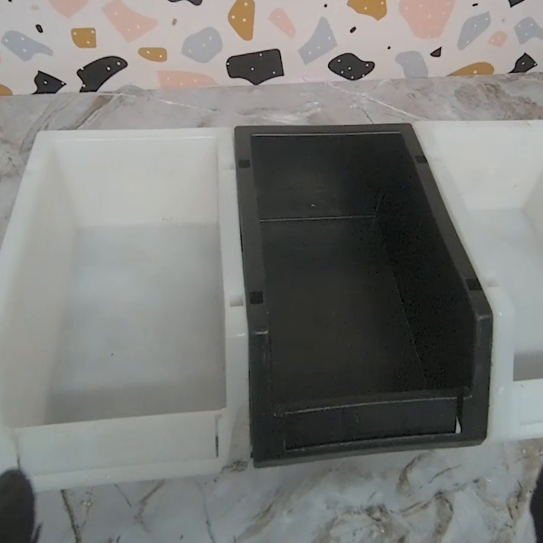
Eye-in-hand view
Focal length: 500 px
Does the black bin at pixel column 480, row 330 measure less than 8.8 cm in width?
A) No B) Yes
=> A
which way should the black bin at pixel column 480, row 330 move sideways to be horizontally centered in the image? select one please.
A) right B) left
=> B
